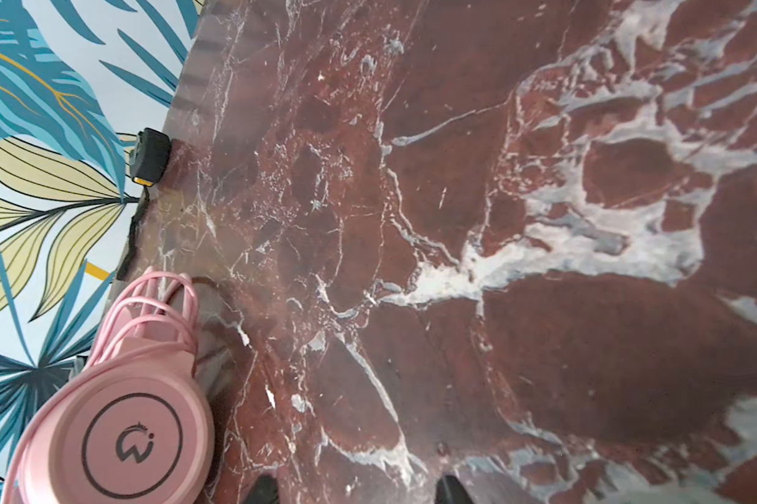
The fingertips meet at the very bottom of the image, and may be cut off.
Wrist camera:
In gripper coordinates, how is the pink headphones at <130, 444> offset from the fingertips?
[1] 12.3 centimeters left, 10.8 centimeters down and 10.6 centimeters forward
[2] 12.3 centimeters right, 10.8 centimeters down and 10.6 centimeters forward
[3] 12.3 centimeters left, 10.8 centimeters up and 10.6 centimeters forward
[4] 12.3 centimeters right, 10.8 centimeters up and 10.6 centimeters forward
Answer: 1
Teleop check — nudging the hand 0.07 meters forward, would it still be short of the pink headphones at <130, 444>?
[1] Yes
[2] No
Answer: 1
